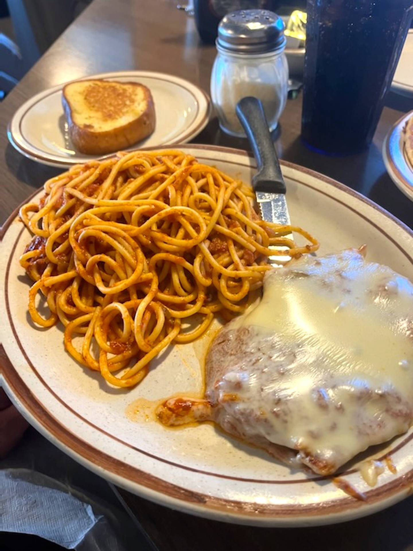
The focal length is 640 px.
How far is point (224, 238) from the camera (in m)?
0.47
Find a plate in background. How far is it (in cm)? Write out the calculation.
Pixel: (52, 123)
Edge pixels: (7, 135), (209, 102)
Span in the image = √((209 − 7)² + (135 − 102)²) = 205 px
Real span ≈ 19.2 cm
Depth = focal length × real span ÷ span in the image = 640 × 19.2 ÷ 205 = 59.9 cm
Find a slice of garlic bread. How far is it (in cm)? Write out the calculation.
Pixel: (108, 115)
Edge pixels: (65, 114), (154, 115)
Span in the image = √((154 − 65)² + (115 − 114)²) = 89 px
Real span ≈ 8.1 cm
Depth = focal length × real span ÷ span in the image = 640 × 8.1 ÷ 89 = 58.2 cm
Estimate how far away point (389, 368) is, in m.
0.38
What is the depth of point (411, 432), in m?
0.37
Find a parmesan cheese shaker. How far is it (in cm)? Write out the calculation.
Pixel: (249, 67)
Edge pixels: (241, 136), (256, 9)
Span in the image = √((256 − 241)² + (136 − 9)²) = 128 px
Real span ≈ 11.2 cm
Depth = focal length × real span ÷ span in the image = 640 × 11.2 ÷ 128 = 56.0 cm
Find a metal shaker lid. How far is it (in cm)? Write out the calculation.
Pixel: (251, 32)
Edge pixels: (218, 32), (283, 31)
Span in the image = √((283 − 218)² + (32 − 31)²) = 65 px
Real span ≈ 5.5 cm
Depth = focal length × real span ÷ span in the image = 640 × 5.5 ÷ 65 = 54.2 cm
